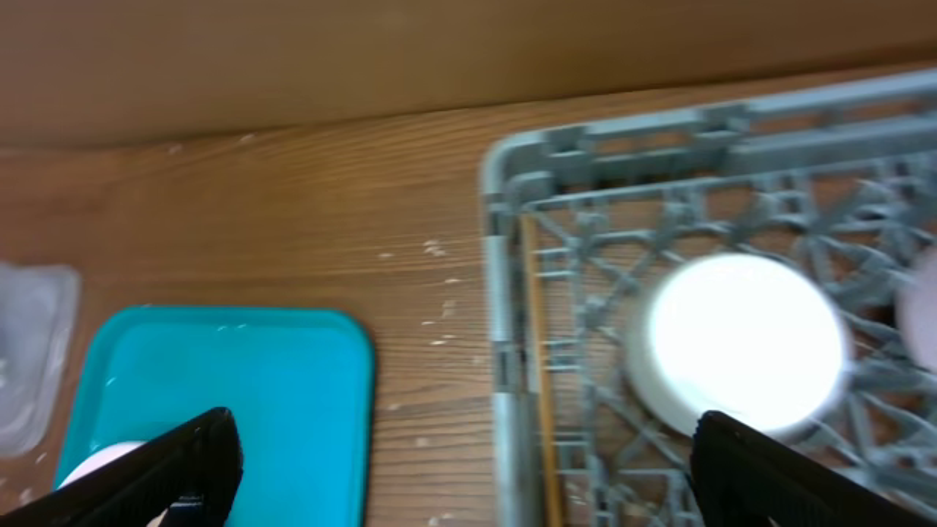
Q1. Is the teal tray at (271,363) within a radius of 20cm around the gripper fingertips?
A1. no

